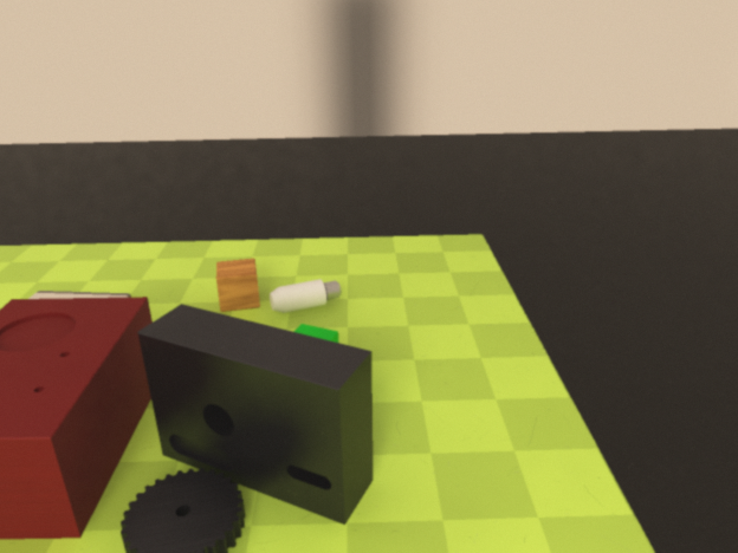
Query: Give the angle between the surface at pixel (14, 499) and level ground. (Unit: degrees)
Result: 90
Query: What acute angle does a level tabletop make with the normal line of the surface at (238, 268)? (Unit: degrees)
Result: 89
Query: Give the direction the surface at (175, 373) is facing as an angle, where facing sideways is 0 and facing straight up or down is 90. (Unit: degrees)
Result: 0
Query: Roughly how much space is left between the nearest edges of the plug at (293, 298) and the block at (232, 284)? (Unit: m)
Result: 0.009
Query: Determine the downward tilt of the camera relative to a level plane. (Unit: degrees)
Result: 26
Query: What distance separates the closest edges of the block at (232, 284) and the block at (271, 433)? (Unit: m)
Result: 0.127
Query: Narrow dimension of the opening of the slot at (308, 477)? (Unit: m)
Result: 0.008
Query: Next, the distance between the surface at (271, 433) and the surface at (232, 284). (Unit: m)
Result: 0.197
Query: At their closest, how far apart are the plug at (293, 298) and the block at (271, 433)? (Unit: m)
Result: 0.121
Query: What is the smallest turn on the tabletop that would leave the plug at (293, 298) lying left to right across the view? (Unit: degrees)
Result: 22
